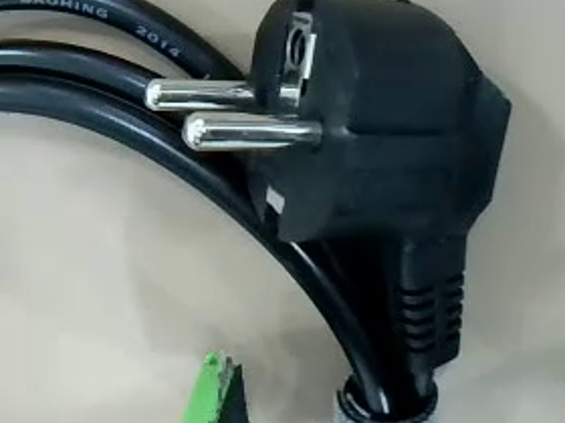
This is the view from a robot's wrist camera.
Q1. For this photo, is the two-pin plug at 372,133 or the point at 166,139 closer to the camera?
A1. the two-pin plug at 372,133

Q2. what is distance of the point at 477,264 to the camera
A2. 137 mm

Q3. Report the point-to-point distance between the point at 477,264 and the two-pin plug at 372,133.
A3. 54 mm

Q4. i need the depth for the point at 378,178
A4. 98 mm

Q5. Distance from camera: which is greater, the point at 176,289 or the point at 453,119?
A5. the point at 176,289

